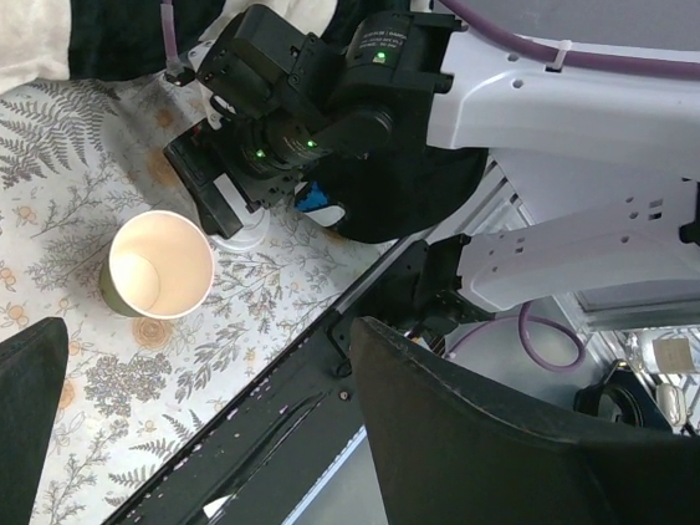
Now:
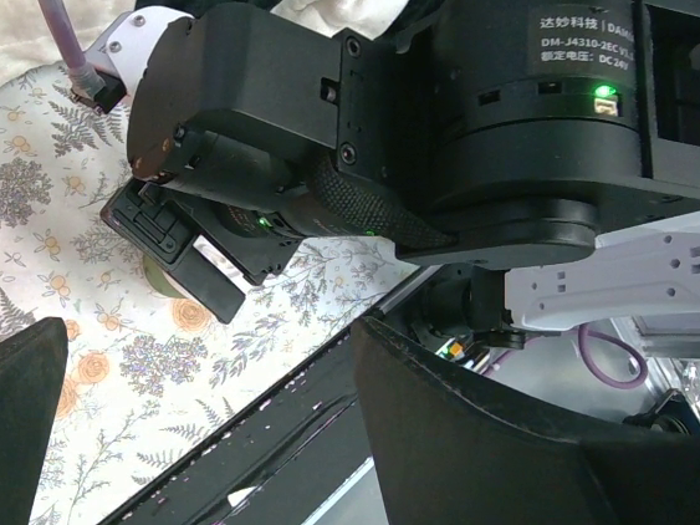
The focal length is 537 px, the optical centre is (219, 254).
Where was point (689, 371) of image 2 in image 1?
[631, 341]
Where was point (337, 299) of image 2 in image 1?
[294, 304]
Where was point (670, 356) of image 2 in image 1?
[613, 329]
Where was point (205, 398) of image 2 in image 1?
[173, 413]
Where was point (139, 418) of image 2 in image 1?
[108, 439]
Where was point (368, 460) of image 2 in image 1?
[341, 460]
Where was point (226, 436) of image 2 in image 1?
[197, 448]
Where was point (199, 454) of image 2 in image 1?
[171, 469]
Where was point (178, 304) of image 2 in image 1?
[138, 323]
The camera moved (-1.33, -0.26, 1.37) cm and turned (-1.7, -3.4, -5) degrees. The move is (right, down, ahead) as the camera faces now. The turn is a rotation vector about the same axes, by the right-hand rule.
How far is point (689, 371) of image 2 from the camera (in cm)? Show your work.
Same point in image 1: (631, 341)
Lens distortion: too large to triangulate
Depth by eye ≈ 78.8 cm
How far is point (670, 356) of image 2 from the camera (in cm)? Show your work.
Same point in image 1: (613, 329)
Lens distortion: too large to triangulate
Depth by eye ≈ 74.9 cm
